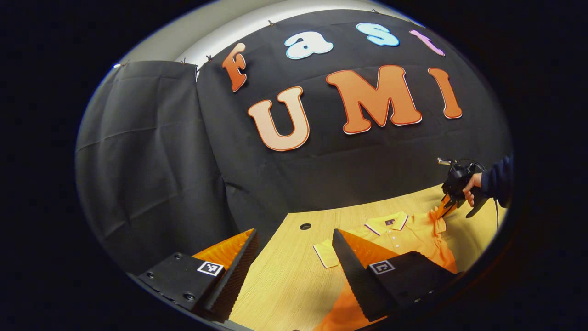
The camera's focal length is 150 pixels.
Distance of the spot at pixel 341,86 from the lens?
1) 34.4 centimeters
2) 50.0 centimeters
2
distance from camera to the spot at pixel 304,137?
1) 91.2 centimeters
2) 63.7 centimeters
2
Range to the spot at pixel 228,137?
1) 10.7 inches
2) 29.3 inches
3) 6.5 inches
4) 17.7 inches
2
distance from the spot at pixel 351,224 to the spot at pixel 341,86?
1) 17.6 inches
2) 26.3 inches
2
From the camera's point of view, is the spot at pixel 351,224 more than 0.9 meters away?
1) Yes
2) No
2
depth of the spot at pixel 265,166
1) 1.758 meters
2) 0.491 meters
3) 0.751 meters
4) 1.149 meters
3
